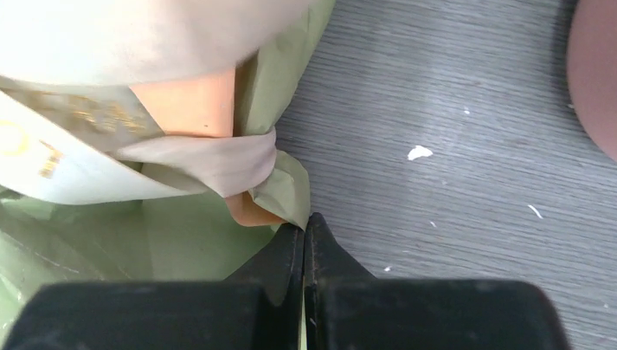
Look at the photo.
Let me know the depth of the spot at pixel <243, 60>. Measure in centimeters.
About 10.3cm.
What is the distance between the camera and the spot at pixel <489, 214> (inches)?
7.1in from the camera.
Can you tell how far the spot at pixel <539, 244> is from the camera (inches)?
The camera is 7.2in from the spot at pixel <539, 244>.
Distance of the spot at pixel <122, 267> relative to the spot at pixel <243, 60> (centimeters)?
The distance is about 7.4cm.
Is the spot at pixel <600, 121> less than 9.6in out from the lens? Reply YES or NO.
YES
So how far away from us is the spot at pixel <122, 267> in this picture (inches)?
Close to 4.6in.
